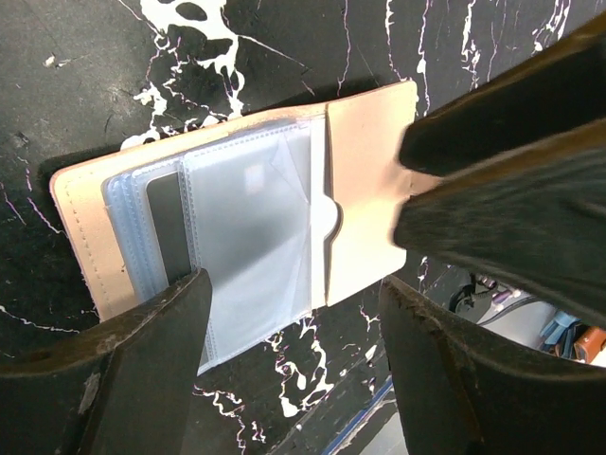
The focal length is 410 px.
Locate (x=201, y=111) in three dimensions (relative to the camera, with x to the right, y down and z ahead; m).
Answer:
(-0.034, -0.039, 0.137)

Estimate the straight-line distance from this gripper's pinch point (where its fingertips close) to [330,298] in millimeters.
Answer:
64

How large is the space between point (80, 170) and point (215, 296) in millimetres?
70

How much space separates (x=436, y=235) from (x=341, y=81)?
0.106 m

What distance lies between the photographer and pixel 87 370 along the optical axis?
65 mm

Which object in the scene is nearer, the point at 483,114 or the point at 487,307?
the point at 483,114

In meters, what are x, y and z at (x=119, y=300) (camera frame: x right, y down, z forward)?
(-0.062, 0.025, 0.136)

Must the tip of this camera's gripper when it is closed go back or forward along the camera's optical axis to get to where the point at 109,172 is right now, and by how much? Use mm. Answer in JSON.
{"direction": "back", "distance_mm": 29}

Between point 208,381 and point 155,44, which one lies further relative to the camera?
point 208,381

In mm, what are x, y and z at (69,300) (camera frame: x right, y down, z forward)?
(-76, 24, 131)

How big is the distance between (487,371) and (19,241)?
12.3cm

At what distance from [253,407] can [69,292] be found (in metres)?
0.132

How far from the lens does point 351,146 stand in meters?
0.177

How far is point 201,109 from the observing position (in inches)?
5.39

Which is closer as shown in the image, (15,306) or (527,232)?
(527,232)

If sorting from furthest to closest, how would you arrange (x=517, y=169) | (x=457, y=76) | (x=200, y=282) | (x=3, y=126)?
(x=457, y=76), (x=200, y=282), (x=3, y=126), (x=517, y=169)

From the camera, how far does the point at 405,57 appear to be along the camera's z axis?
196mm

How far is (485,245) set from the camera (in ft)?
0.290

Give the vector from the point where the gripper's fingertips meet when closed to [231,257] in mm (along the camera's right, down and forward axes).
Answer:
(-23, -8, 10)

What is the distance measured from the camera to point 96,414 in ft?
0.219

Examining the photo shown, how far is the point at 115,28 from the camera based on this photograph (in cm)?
11.1

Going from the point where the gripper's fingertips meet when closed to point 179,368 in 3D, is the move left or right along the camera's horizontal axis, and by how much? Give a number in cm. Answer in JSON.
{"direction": "left", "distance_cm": 3.0}

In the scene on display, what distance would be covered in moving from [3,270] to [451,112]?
135 mm

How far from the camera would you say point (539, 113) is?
110mm

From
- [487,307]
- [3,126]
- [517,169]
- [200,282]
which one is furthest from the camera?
[487,307]

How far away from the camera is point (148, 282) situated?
0.140 metres

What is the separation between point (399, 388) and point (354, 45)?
13.3cm
